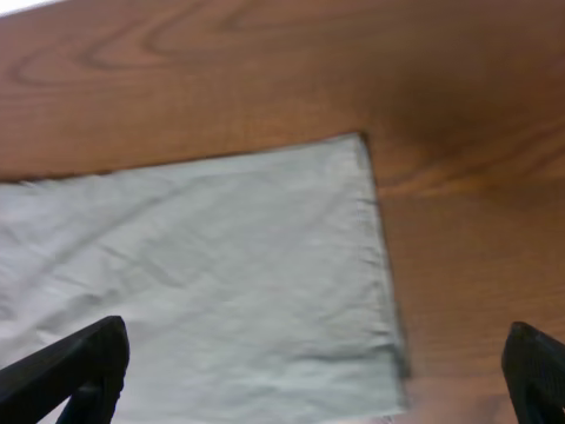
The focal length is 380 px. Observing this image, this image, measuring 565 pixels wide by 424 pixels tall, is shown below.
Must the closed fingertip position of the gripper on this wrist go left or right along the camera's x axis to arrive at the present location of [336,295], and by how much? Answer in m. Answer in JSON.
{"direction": "right", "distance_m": 0.043}

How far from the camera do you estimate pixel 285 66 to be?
43.1 cm

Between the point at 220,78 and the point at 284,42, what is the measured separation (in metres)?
0.084

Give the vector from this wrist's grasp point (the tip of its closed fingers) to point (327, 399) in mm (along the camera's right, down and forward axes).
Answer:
(33, 134, 246)

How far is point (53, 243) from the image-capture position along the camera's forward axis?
0.465 meters

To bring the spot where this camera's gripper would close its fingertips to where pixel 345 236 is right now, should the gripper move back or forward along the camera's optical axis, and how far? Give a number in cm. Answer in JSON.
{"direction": "forward", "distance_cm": 27.6}

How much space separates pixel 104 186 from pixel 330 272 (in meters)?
0.285

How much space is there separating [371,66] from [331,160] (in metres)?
0.113

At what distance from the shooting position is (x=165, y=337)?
399 mm

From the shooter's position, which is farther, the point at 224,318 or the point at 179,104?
the point at 179,104

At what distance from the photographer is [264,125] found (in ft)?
1.385

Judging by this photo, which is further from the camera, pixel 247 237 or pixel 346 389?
pixel 247 237

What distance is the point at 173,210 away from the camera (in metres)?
0.430

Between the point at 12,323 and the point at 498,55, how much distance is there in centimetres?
60.1

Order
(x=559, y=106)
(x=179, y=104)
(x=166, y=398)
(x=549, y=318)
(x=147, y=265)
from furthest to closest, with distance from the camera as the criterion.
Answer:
(x=179, y=104), (x=147, y=265), (x=166, y=398), (x=559, y=106), (x=549, y=318)

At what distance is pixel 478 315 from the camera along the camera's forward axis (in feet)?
1.051

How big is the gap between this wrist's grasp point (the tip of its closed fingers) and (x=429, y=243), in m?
0.282

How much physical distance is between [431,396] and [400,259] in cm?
12.0

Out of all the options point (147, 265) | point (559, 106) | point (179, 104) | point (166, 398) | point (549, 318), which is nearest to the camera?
point (549, 318)

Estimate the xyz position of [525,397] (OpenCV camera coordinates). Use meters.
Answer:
(0.055, 0.042, 0.082)

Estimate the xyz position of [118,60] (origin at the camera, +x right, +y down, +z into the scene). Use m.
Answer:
(-0.207, -0.192, 0.501)

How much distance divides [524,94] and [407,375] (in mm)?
287

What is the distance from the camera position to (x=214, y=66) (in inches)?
18.00

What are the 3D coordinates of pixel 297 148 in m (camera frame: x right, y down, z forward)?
(0.016, -0.067, 0.405)

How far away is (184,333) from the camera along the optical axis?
1.292 ft

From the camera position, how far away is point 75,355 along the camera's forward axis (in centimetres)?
8.0

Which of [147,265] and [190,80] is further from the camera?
[190,80]
